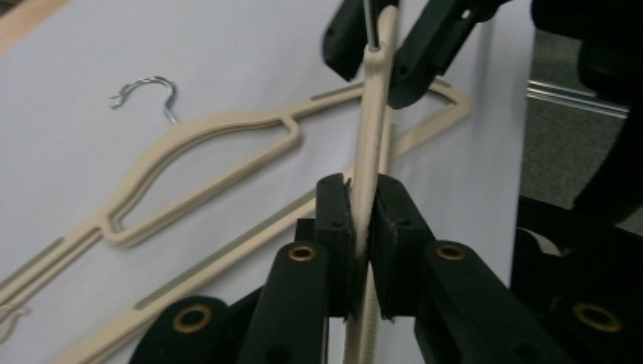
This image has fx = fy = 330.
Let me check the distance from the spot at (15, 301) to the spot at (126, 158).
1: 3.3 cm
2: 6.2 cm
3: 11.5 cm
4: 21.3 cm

3: 11.5 cm

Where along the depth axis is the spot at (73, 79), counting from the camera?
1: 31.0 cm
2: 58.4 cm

1: 31.0 cm

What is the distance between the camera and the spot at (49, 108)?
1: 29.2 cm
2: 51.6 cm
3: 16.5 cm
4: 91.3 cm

1: 29.2 cm

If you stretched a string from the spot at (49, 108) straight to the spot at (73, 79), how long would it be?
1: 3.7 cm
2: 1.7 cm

1: 3.7 cm

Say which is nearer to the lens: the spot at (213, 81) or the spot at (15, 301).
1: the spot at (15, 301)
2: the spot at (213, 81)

1: the spot at (15, 301)

